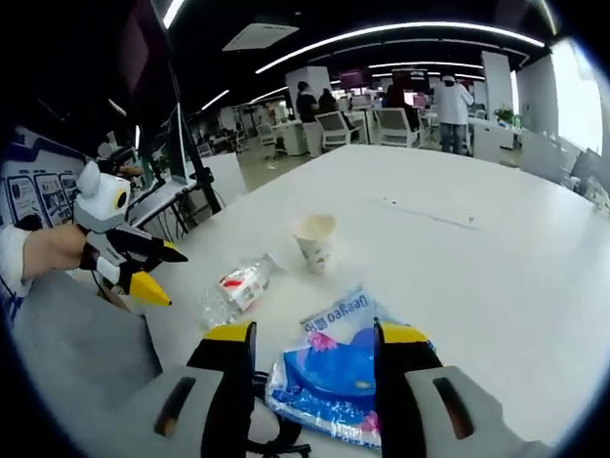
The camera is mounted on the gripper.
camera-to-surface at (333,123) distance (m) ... 2.71
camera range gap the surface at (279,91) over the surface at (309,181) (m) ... 4.34
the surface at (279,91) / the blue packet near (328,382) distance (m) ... 6.51
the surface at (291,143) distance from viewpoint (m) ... 4.35
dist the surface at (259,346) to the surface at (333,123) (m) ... 3.03
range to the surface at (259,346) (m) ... 0.25
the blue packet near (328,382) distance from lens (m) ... 0.15
